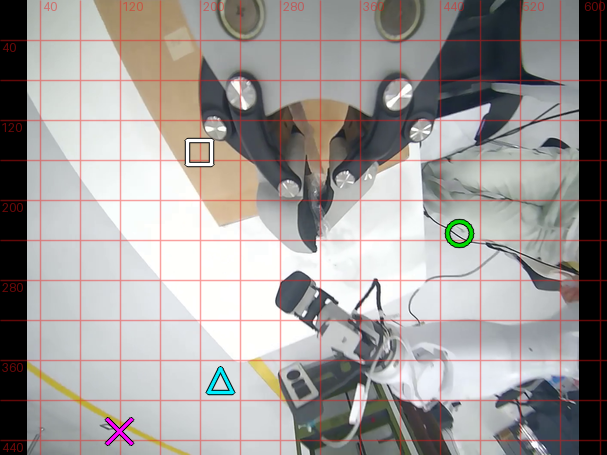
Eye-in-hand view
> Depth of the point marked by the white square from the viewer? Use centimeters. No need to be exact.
19 centimeters
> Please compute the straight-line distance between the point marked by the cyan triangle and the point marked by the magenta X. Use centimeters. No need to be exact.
131 centimeters
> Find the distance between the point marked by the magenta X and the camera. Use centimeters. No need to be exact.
163 centimeters
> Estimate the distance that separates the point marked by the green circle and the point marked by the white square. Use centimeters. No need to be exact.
90 centimeters
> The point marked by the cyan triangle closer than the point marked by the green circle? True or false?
false
